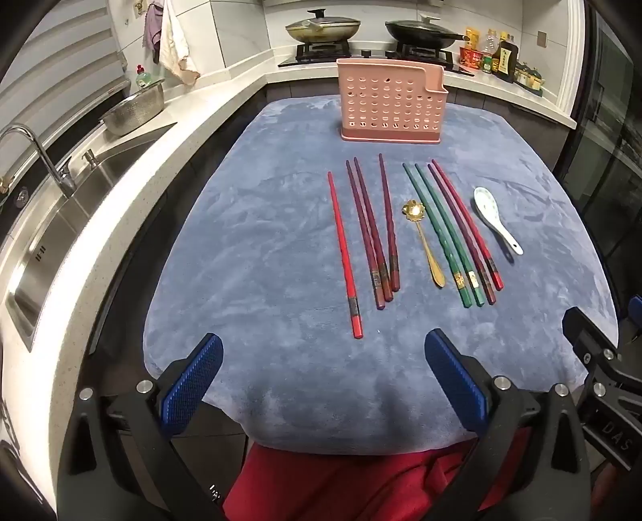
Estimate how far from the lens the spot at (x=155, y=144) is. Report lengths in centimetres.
Relative to the camera, the spot at (x=155, y=144) sits at a depth of 39 cm.
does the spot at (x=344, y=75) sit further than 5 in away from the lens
Yes
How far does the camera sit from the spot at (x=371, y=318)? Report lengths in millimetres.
Seen from the camera, the spot at (x=371, y=318) lies at a depth of 224 mm.
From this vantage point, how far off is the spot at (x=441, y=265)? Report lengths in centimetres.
The distance between the lens and the spot at (x=441, y=265) is 25 cm.
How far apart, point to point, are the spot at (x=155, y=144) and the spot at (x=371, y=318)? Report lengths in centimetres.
distance from the spot at (x=155, y=144) to the spot at (x=371, y=318) is roughly 52 cm
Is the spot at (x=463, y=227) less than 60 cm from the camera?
Yes
